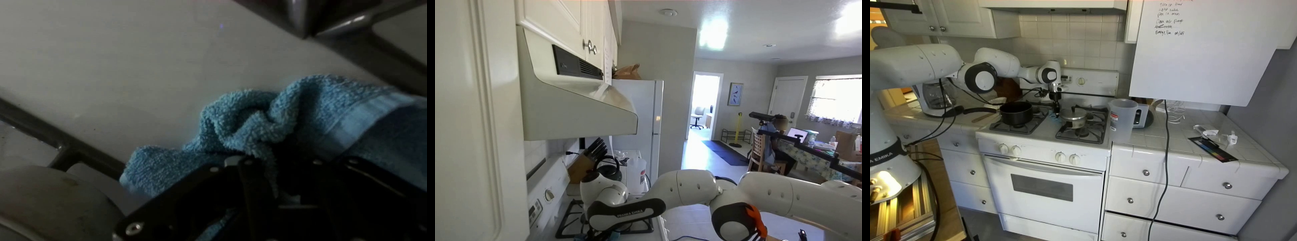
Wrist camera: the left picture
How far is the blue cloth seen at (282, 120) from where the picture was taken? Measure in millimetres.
136 mm.

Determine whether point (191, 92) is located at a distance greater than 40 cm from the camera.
No.

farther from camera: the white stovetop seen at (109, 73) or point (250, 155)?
The white stovetop seen at (109, 73).

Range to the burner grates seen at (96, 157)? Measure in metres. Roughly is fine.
0.19 m.

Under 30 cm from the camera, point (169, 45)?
Yes.

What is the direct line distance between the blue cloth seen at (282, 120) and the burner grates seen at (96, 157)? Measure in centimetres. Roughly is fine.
15 cm.

